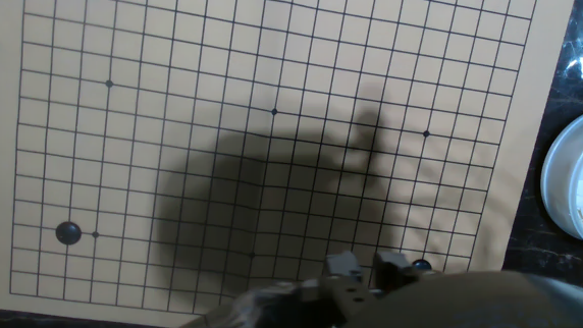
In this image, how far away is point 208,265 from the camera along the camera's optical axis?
433 mm

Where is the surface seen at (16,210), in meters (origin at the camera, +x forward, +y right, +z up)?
(0.405, -0.241, -0.041)

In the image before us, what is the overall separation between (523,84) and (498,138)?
52 mm

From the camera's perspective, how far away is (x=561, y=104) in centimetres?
43.0

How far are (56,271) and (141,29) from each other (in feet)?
0.76

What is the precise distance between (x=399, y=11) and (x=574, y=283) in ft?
1.08

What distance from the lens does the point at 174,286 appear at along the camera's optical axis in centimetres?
43.4

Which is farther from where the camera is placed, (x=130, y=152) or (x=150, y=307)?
(x=150, y=307)

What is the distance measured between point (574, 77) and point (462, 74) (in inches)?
4.18

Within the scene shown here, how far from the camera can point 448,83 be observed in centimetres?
41.5

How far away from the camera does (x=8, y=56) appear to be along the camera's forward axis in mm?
376

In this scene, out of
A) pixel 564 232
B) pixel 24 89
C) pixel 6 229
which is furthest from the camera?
pixel 564 232

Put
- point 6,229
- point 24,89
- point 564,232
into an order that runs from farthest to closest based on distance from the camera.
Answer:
1. point 564,232
2. point 6,229
3. point 24,89

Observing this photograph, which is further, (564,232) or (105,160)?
(564,232)

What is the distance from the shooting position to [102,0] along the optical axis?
0.37 meters

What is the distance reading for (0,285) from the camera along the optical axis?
418 millimetres

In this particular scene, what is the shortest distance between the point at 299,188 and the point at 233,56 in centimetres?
13.2

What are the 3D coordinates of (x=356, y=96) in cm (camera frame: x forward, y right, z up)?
(41.0, 5.7, 6.0)

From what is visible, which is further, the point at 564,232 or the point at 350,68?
the point at 564,232

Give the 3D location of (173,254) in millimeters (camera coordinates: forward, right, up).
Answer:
(427, -109, -84)

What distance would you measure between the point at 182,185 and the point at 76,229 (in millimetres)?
102

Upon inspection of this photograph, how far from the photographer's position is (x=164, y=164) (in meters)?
0.41

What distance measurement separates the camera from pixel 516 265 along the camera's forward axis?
1.519ft
